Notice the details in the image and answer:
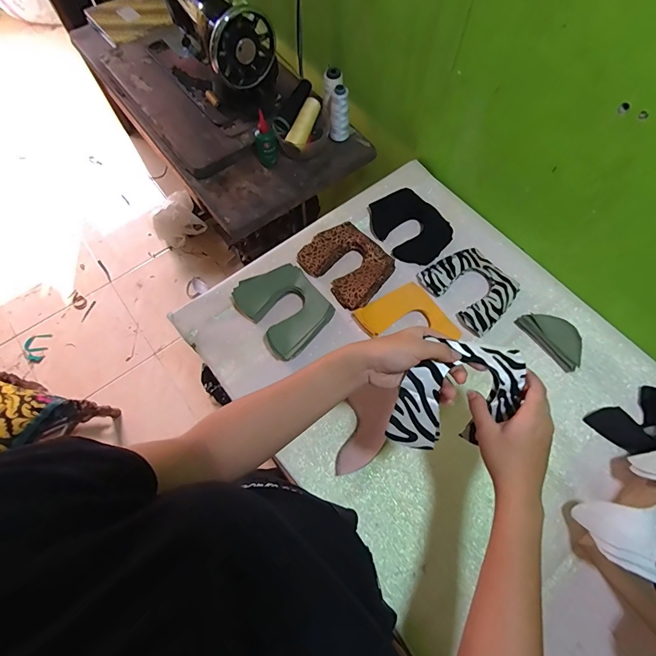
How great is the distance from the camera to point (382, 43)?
72.2 centimetres

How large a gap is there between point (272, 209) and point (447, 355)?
0.550 meters

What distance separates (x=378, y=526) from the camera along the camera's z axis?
21.76 inches

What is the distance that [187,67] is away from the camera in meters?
0.952

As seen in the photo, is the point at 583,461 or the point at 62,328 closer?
the point at 583,461

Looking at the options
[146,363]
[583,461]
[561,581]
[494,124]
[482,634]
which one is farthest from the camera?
[146,363]

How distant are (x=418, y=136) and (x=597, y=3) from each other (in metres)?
0.376

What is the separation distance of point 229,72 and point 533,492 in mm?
868

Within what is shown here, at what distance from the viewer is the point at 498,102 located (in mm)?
615

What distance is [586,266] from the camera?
64.4 cm

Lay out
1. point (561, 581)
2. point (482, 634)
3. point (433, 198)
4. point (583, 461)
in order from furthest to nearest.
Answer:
point (433, 198), point (583, 461), point (561, 581), point (482, 634)

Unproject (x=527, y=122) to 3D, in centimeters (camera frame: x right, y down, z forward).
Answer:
(31.5, -32.5, 59.2)

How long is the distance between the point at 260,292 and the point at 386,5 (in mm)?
570

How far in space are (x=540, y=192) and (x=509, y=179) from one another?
62 mm

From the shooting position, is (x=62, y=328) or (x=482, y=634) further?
(x=62, y=328)

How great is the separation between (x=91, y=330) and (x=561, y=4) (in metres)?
1.703

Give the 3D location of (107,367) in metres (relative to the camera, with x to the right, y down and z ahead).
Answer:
(-0.858, 0.154, 1.462)

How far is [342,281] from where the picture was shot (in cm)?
69.3

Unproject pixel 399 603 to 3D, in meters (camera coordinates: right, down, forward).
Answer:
(0.098, 0.375, 0.510)

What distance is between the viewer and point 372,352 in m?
0.382

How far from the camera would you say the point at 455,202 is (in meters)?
0.799

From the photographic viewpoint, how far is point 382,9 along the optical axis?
0.693 m

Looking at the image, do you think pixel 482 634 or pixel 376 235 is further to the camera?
pixel 376 235
